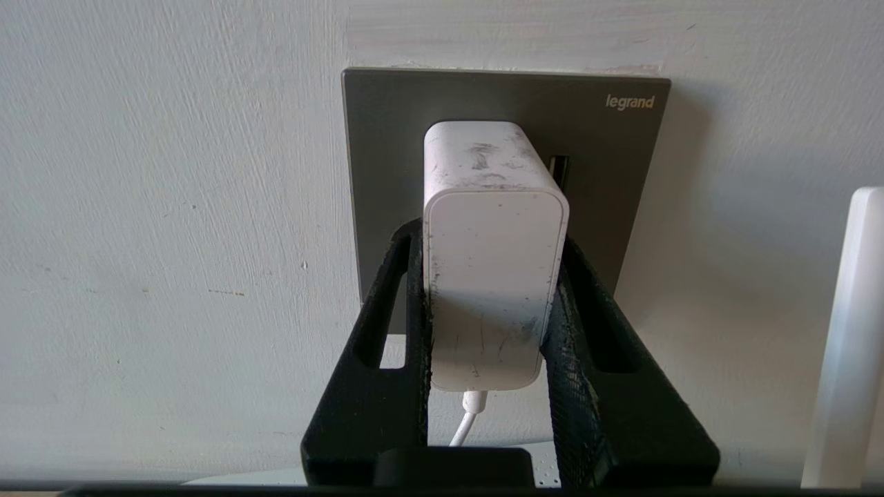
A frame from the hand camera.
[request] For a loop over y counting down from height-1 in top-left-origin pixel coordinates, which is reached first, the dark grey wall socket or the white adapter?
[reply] The white adapter.
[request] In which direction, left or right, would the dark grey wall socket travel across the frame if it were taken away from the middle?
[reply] Right.
